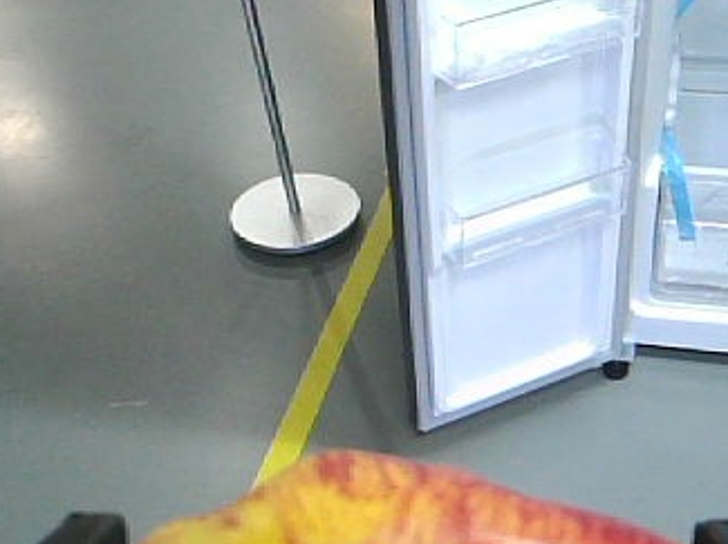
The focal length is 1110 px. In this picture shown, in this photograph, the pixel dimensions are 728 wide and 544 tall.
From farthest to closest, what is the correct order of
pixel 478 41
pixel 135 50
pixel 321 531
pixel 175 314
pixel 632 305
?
pixel 135 50
pixel 175 314
pixel 632 305
pixel 478 41
pixel 321 531

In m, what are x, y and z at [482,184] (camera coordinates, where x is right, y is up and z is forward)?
(0.159, 0.117, 1.479)

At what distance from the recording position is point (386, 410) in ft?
6.025

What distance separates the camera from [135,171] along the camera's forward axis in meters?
2.562

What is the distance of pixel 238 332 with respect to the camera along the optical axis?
2.053 meters

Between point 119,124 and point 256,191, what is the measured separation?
0.551 m

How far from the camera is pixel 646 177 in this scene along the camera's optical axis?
1654mm

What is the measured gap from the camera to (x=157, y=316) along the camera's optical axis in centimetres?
211.7

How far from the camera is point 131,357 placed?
2.026 metres

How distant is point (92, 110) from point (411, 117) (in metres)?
1.637

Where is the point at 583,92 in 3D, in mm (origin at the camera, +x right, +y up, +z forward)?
(292, 239, 1472)

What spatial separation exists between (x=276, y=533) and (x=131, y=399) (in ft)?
6.217

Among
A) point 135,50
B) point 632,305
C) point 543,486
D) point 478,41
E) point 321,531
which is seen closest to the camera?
point 321,531

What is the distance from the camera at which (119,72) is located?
117.38 inches

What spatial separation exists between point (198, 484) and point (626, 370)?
0.732 metres

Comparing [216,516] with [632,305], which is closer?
[216,516]

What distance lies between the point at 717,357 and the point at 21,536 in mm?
1164

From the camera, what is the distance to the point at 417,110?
4.467ft

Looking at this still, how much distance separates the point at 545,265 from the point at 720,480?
42.5cm

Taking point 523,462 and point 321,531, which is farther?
point 523,462

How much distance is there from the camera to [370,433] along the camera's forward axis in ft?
5.913

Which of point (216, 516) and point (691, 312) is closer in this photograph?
point (216, 516)

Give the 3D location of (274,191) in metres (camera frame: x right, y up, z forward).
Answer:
(-0.192, 0.172, 2.380)
